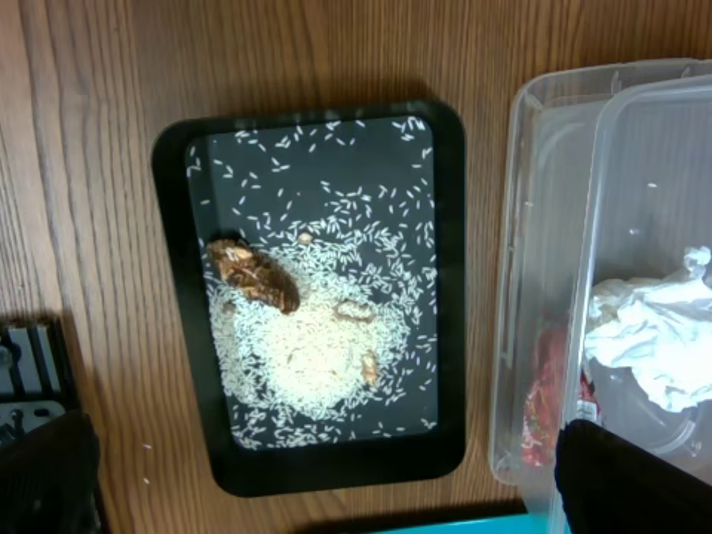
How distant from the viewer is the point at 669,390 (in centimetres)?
34.2

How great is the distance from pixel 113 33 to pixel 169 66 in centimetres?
3.8

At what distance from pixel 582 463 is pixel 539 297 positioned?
0.280 m

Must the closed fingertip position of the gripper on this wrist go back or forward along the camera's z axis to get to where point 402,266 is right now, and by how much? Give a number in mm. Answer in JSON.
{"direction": "forward", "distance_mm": 255}

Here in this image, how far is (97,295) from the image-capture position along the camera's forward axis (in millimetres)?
338

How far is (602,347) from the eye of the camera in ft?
1.131

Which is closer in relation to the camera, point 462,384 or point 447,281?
point 447,281

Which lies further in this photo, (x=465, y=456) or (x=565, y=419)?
(x=465, y=456)

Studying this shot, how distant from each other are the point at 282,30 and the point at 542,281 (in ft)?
0.797

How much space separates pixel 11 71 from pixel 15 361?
0.197m

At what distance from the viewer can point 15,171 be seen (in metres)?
0.307

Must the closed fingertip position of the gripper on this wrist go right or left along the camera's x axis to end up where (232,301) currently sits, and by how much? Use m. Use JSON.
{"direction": "left", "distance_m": 0.084}

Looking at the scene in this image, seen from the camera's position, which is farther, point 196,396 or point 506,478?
point 506,478

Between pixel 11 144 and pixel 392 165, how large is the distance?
0.826 feet

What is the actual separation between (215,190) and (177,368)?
142 millimetres

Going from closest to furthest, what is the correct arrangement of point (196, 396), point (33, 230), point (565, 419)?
point (565, 419), point (33, 230), point (196, 396)

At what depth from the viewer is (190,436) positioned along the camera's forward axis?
381 millimetres

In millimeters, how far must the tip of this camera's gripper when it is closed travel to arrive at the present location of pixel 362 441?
318

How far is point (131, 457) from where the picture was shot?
0.383m

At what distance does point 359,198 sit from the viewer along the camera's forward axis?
0.332 metres

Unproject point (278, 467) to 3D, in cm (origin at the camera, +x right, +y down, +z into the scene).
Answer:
(-6.4, 16.3, 38.7)

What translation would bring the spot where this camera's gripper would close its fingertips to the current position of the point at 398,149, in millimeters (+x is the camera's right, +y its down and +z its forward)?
(34, -113, 230)

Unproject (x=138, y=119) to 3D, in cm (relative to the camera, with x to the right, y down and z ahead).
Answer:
(-14.1, -9.6, 30.5)

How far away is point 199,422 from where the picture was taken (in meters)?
0.378

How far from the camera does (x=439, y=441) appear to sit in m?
0.397

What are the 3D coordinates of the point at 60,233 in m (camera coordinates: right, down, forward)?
(-0.206, -0.023, 0.322)

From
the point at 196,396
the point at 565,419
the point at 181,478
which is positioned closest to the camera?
the point at 565,419
